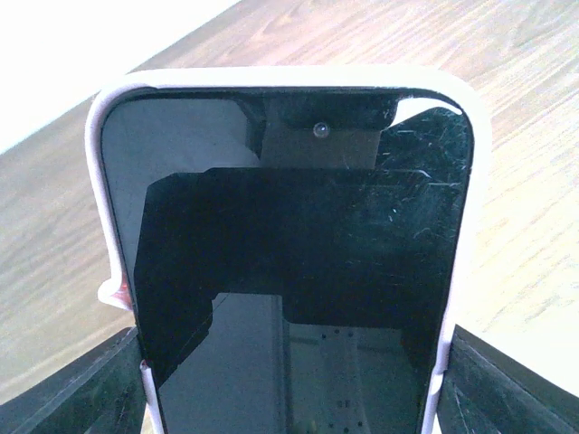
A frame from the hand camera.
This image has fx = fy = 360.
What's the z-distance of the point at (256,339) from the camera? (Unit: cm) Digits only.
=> 7.9
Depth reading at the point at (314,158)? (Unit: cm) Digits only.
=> 6.4
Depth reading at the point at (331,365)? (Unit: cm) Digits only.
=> 8.0
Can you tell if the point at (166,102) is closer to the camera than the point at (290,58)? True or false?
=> true
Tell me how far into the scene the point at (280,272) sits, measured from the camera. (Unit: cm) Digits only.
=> 7.3
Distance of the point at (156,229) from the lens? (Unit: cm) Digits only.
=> 7.1
